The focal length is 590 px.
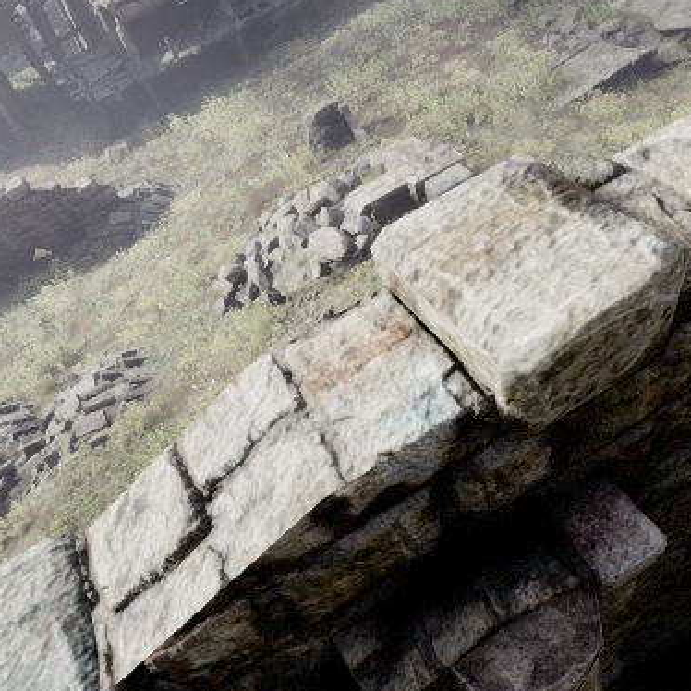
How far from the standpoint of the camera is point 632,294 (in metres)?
1.61

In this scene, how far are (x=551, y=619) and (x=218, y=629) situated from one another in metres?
1.25

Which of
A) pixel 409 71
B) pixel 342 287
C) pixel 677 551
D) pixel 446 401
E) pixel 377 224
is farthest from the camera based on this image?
pixel 409 71

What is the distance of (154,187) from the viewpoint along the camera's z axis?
862 inches

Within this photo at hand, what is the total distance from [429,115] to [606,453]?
51.8 feet

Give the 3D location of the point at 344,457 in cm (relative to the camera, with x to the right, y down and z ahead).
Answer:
(0, 34, 172)

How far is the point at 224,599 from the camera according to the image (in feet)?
5.63

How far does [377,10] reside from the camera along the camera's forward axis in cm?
2537

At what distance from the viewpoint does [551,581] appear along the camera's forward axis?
221cm

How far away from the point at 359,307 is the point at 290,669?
4.72 ft

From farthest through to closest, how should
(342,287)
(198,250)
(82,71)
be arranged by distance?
(82,71) > (198,250) > (342,287)

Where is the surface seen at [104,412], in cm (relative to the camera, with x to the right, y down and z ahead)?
(-531, 155, 1299)

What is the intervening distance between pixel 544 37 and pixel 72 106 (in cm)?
2507

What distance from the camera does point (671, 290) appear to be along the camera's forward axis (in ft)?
5.50

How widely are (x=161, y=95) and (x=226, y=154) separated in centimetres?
1015

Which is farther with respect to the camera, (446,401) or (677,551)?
(677,551)

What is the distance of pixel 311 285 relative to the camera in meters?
13.3

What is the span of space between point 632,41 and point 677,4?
7.36 ft

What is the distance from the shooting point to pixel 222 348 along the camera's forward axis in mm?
13156

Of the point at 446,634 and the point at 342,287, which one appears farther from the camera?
the point at 342,287

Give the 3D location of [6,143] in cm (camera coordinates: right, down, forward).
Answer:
(-1668, -975, 3053)

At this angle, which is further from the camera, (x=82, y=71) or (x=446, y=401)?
(x=82, y=71)

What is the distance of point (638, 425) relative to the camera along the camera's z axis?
7.57ft
